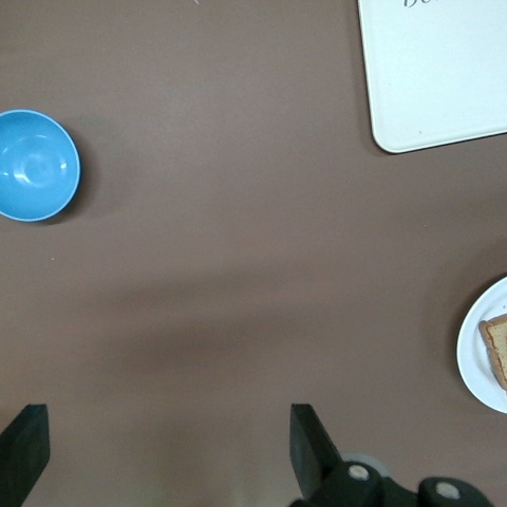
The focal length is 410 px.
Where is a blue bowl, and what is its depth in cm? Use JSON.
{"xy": [25, 163], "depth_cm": 54.2}
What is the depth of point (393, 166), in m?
0.56
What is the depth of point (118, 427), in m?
0.62
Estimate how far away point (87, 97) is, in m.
0.54
